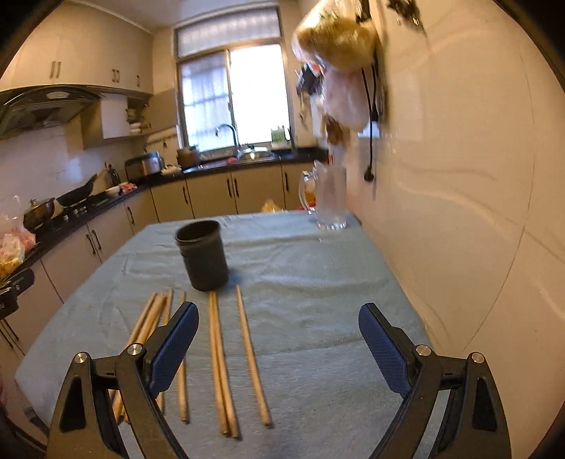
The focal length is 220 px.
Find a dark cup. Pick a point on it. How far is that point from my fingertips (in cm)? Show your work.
Where the fingertips would meet: pixel (279, 303), depth ≈ 12.9 cm
Dark cup: pixel (203, 254), depth ≈ 32.4 cm
Ahead = object depth - fingertip depth = 32.4 - 12.9 = 19.5 cm
Right of the fingertips ≈ -11.7 cm
Down from the fingertips ≈ -1.9 cm
Distance = √(ahead² + right² + down²) = √(19.5² + (-11.7)² + (-1.9)²) = 22.8 cm
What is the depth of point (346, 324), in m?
0.263
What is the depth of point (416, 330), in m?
0.227
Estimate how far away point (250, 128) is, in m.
1.898
